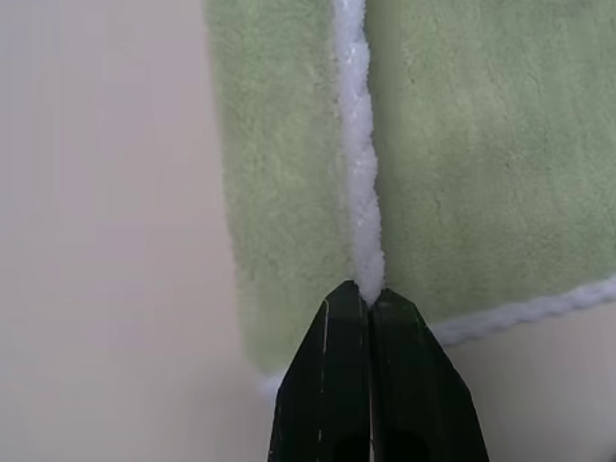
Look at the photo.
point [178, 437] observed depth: 6.9 inches.
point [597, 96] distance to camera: 7.3 inches.
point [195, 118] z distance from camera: 6.9 inches.
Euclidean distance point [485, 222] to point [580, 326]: 2.1 inches.
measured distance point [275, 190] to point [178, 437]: 3.6 inches.
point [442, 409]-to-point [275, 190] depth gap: 3.6 inches.
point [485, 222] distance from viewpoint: 7.1 inches.
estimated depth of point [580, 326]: 7.4 inches.
